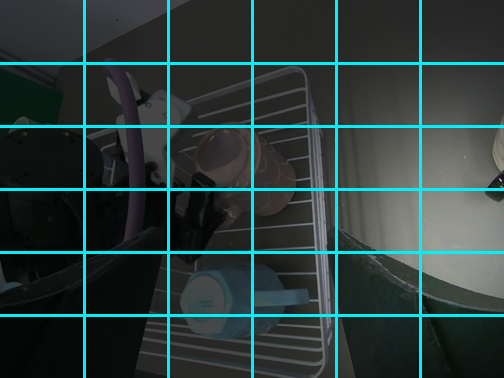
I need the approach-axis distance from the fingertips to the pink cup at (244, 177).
roughly 121 mm

